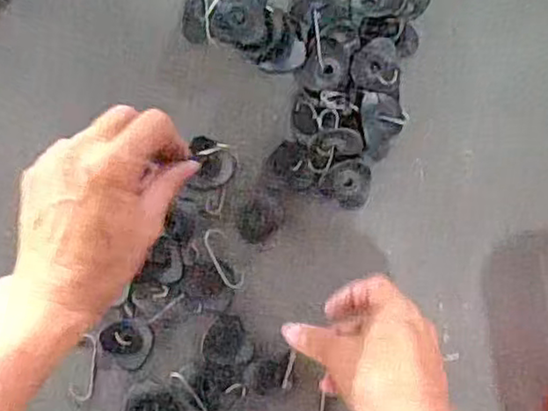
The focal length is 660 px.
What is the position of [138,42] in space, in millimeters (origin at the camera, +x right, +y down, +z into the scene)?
(-91, -110, 445)

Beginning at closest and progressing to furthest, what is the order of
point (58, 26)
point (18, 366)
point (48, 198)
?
point (18, 366)
point (48, 198)
point (58, 26)

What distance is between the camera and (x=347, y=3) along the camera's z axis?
449 mm

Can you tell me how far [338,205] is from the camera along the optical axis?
1.484 ft

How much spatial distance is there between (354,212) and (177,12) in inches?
7.14

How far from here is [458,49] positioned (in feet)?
1.55

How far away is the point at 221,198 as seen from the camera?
446mm

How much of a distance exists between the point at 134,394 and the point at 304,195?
0.580ft

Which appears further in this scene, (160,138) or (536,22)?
(536,22)

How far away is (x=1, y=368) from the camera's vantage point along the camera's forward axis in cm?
27.9

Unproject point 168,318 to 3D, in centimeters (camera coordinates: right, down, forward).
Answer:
(-7.1, 7.6, 44.1)

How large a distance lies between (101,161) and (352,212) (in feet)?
0.64

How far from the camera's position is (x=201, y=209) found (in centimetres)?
44.4

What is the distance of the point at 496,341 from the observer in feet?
1.54

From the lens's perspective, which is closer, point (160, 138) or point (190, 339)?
point (160, 138)

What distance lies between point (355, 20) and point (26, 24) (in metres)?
0.22

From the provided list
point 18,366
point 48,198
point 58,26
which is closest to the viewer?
point 18,366

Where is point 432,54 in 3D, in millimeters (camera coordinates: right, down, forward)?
(110, -105, 465)

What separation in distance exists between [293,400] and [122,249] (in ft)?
0.61

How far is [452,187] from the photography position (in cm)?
46.9

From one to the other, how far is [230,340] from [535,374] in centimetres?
22.2

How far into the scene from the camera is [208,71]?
0.44 m

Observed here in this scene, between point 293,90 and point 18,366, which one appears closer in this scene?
point 18,366
